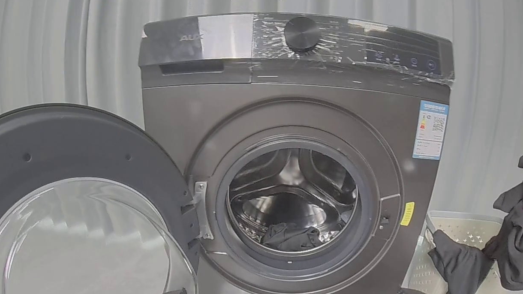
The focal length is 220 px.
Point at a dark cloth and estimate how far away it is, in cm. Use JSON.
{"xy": [283, 236], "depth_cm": 61.2}
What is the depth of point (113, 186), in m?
0.250
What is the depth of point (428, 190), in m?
0.422
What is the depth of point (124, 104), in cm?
84.0
